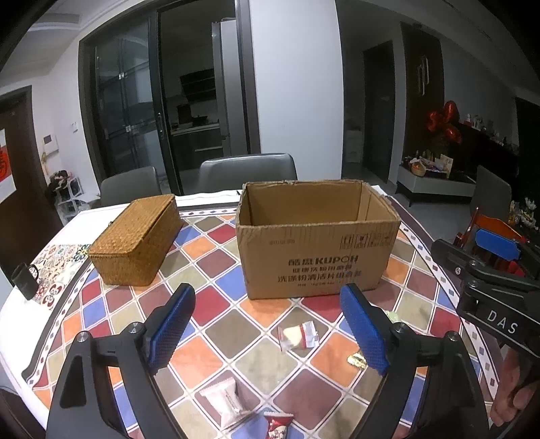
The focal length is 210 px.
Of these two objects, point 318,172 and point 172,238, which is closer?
point 172,238

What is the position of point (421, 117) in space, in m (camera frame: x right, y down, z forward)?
(1.829, -1.333, 1.687)

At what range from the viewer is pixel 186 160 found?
3.258 meters

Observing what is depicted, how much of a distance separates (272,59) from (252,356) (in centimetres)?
147.3

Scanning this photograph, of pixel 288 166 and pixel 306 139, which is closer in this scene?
pixel 288 166

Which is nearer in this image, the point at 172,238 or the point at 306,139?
the point at 172,238

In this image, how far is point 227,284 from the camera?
374mm

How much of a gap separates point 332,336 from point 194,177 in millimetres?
3169

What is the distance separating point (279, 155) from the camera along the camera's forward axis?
29.30 inches

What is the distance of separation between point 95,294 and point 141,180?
0.629m

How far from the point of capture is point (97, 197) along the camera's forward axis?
1489 millimetres

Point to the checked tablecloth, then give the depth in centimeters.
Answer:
[215,313], 31.9 centimeters

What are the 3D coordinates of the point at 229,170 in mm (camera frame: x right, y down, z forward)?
(-141, -222, 747)

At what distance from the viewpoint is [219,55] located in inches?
45.33

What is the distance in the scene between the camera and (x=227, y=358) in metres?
0.253

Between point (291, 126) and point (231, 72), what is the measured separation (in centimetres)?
62.5

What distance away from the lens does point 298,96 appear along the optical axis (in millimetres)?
1154

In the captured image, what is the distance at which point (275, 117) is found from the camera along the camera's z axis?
48.87 inches
